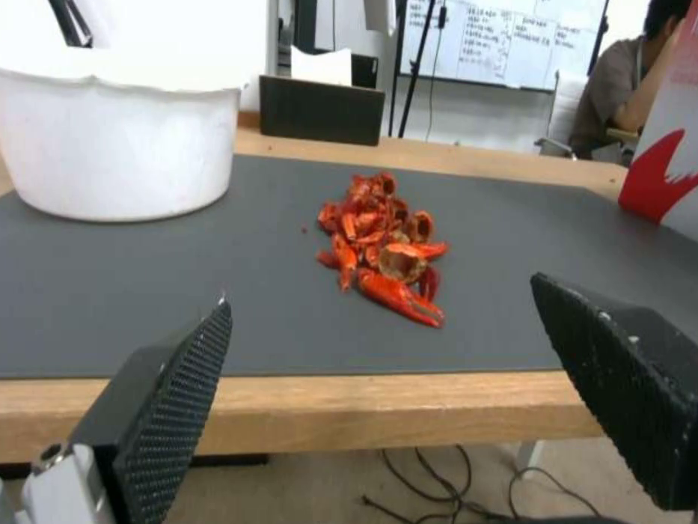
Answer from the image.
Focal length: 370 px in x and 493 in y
What's the spatial distance between the spot at (344, 459) and the spot at (626, 259)?
(A) 48.7 centimeters
(B) 92.5 centimeters
B
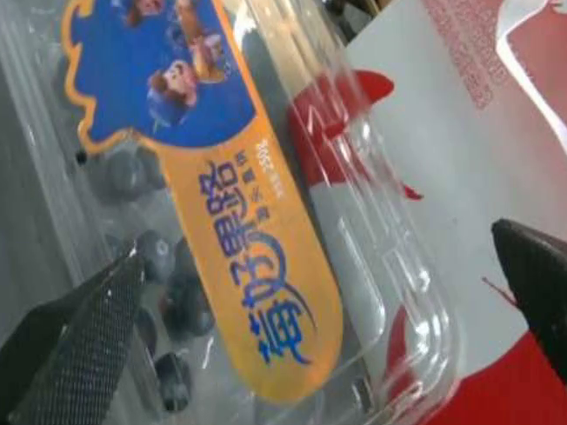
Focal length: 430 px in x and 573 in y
What's the spatial distance between the spot at (62, 166) and the spot at (427, 256)?
(A) 22.3 centimeters
(B) 13.2 centimeters
A
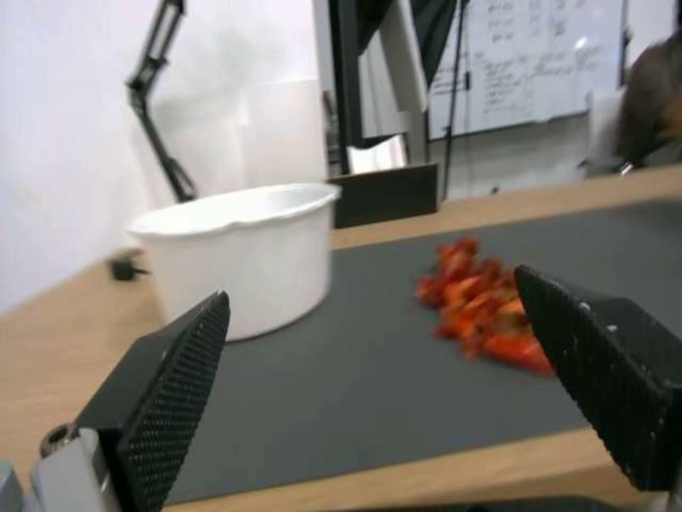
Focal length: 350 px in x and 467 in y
What's the spatial distance between the spot at (545, 151) and the spot at (291, 448)?
(A) 333.6 centimeters
(B) 232.0 centimeters
A
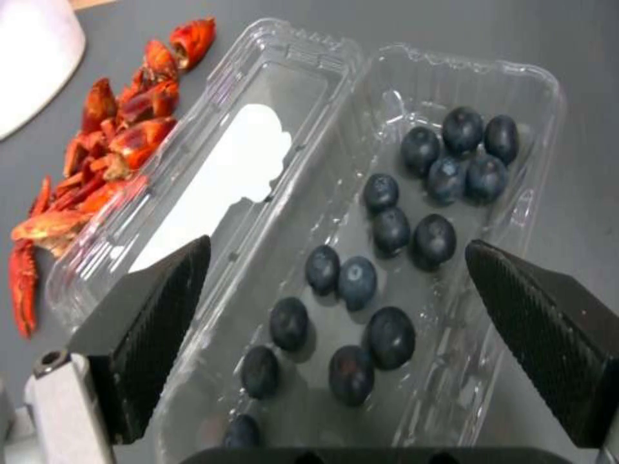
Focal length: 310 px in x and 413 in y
What's the spatial distance between the spot at (62, 202) and the spot at (95, 258)?
(A) 5.7 centimeters
(B) 9.6 centimeters
(C) 2.0 centimeters
(D) 3.3 centimeters
A
